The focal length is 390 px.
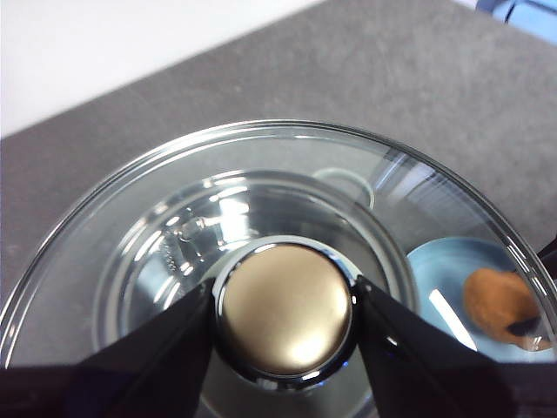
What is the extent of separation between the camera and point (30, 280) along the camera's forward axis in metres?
0.16

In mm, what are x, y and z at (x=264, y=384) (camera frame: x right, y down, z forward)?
(-5, 45, 102)

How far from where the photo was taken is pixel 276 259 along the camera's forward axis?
114 mm

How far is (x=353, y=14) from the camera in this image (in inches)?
32.62

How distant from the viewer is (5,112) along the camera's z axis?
576mm

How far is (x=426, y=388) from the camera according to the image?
0.253 feet

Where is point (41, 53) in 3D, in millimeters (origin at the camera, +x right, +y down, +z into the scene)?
(-346, -221, 562)

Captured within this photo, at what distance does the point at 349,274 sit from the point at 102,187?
4.66 inches

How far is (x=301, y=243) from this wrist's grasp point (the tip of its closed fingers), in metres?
0.02

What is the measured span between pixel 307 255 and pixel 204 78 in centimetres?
63.3

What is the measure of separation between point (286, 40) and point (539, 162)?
0.48 meters

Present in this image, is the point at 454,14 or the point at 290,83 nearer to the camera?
the point at 290,83

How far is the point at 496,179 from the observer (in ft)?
1.82

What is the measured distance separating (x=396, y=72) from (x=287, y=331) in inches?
27.01

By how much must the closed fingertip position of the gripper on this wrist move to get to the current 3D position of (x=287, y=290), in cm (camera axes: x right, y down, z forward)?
(0.1, -0.4, -2.3)

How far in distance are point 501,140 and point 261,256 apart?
603mm

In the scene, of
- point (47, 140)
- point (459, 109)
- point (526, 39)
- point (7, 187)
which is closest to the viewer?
point (7, 187)

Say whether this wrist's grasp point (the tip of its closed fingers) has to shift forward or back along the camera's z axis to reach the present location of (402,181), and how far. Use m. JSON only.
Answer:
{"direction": "forward", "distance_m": 0.055}

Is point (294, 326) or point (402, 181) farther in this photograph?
point (402, 181)

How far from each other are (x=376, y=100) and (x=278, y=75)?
176mm

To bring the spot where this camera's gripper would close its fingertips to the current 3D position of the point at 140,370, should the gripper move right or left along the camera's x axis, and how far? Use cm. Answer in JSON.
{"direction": "left", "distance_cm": 2.8}

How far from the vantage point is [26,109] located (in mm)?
594

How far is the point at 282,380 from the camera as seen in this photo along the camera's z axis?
0.10m

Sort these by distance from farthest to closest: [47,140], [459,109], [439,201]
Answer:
[459,109] → [47,140] → [439,201]

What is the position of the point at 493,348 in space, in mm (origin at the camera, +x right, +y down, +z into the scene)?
(213, 142, 405)

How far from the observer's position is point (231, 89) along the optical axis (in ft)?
2.19

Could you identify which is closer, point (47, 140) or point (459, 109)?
point (47, 140)
